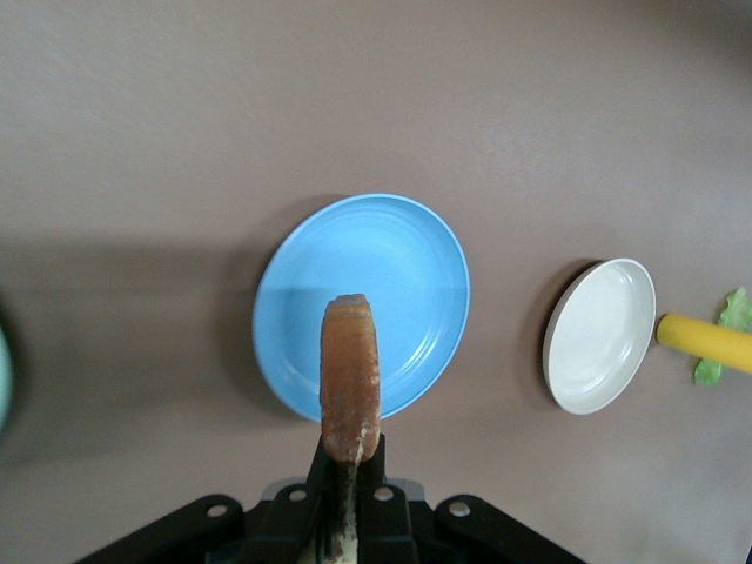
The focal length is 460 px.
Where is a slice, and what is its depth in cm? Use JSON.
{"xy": [350, 394], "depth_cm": 13.7}
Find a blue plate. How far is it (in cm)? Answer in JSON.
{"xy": [382, 247], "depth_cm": 38.8}
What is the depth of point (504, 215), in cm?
45.5
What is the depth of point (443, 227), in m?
0.39
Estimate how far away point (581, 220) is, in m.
0.51
